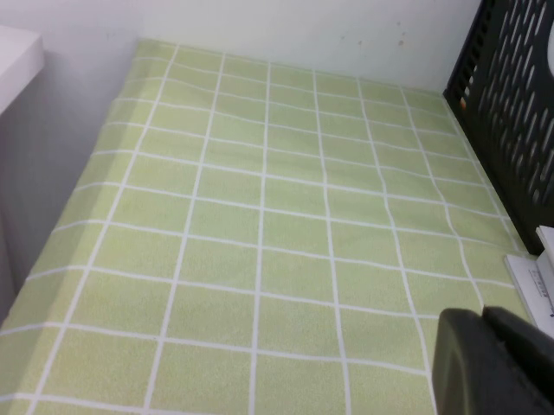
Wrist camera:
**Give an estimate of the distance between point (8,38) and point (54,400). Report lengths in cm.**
Just about 42.0 centimeters.

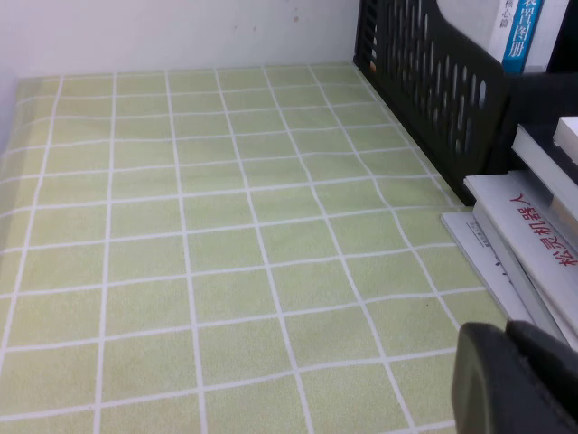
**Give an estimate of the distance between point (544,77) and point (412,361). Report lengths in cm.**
Just about 19.6 centimeters.

